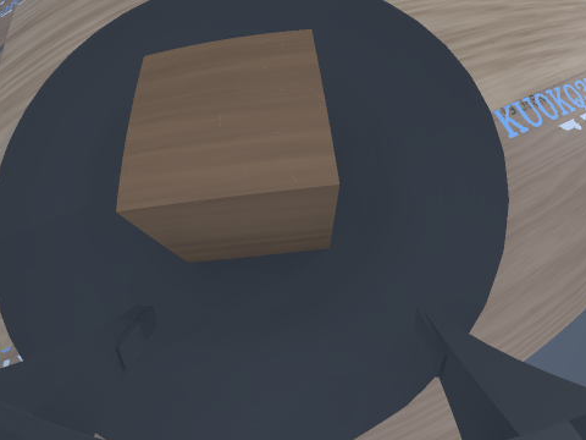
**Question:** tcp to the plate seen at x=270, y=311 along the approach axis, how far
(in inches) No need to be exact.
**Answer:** 1 inch

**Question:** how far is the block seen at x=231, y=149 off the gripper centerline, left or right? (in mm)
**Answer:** 11 millimetres to the left

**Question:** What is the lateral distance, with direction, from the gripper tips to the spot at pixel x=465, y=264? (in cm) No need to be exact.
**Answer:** 6 centimetres to the right

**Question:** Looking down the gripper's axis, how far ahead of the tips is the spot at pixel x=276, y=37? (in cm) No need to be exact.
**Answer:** 2 centimetres

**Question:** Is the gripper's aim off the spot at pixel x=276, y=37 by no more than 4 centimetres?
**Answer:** No

